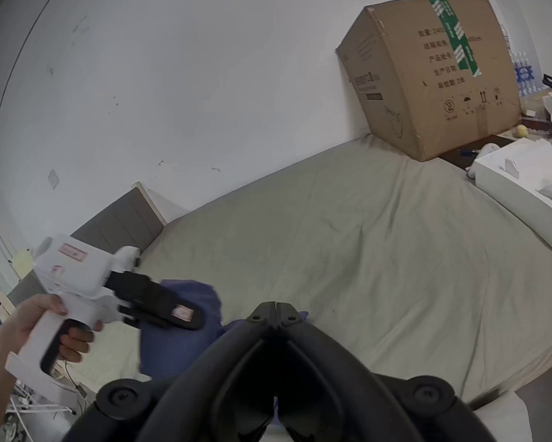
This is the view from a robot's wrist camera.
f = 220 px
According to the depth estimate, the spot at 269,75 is 102 cm from the camera.
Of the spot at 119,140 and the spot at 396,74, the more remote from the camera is the spot at 119,140.
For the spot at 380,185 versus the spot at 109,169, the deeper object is the spot at 109,169.
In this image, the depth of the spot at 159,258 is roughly 93 cm.
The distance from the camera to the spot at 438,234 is 34 cm.
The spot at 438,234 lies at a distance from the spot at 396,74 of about 46 cm.
